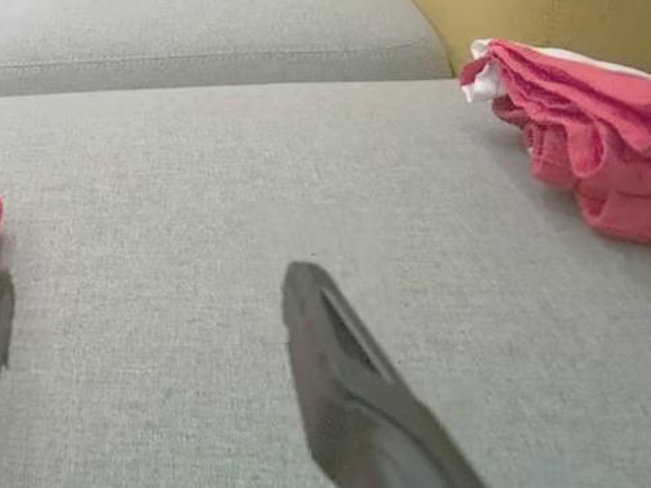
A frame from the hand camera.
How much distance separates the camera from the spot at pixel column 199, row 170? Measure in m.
0.345
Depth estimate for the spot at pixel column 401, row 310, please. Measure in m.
0.272
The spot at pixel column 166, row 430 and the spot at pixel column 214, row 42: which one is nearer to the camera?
spot at pixel column 166, row 430
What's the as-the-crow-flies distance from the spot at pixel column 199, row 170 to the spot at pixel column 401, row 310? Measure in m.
0.134
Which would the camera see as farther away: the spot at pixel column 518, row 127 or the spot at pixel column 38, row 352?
spot at pixel column 518, row 127
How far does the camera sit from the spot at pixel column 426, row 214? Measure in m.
0.328
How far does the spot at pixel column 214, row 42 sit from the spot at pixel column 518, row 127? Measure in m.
0.352
